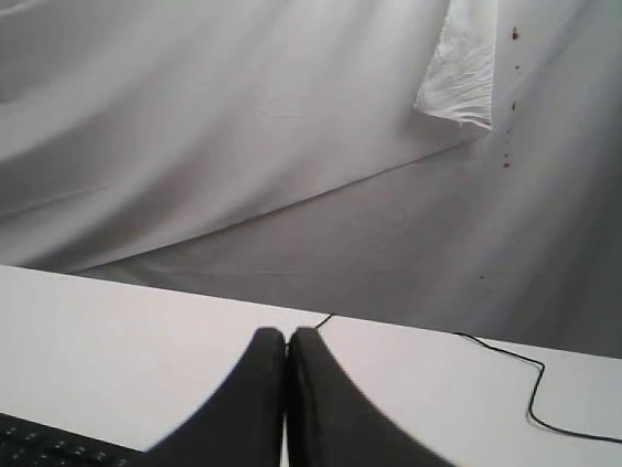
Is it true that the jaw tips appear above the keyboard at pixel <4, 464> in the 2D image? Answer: yes
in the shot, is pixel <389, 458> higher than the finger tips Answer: no
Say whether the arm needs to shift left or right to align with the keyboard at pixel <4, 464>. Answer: left
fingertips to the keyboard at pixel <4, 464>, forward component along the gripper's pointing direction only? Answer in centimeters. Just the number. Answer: 22
